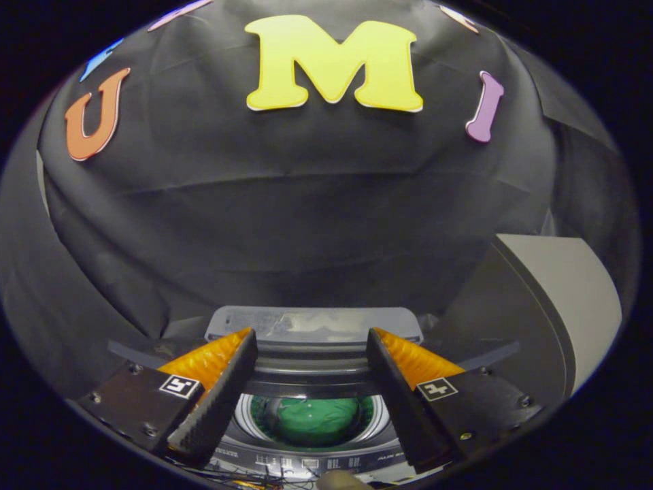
camera-to-pixel (362, 124) minus camera-to-pixel (253, 323)? Measure in inches.
3.5
camera-to-pixel (364, 165) minus camera-to-pixel (209, 356)? Measure in inches.
13.9
camera-to-pixel (252, 280) minus camera-to-pixel (324, 101)? Measure in inches.
12.7
Along the viewing direction, how far away is pixel (456, 126)? Measure in inches.
15.3
